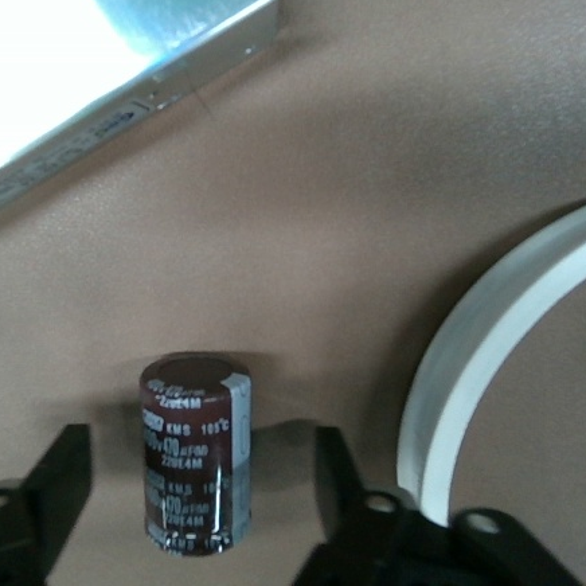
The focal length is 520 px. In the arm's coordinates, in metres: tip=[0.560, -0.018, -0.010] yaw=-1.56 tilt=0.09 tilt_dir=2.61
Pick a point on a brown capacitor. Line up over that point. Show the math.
Brown capacitor: at (192, 438)
Going straight down, the gripper lands at: (201, 466)
Gap right in the image ≈ 0.002 m
Gap up in the image ≈ 0.026 m
Image right, in the arm's axes = (cos(yaw), sin(yaw)) = (cos(-1.56), sin(-1.56)) = (0.011, -1.000)
Image up, in the arm's axes = (-sin(yaw), cos(yaw)) = (1.000, 0.011)
Move = gap right · image right + gap up · image up = 0.002 · (0.011, -1.000) + 0.026 · (1.000, 0.011) = (0.026, -0.002) m
Target = tip + move = (0.560, -0.018) + (0.026, -0.002) = (0.586, -0.020) m
Distance to move = √(0.026² + (-0.002)²) = 0.026 m
Lined up already (within 0.02 m)? 0.026 ≥ 0.02, so no
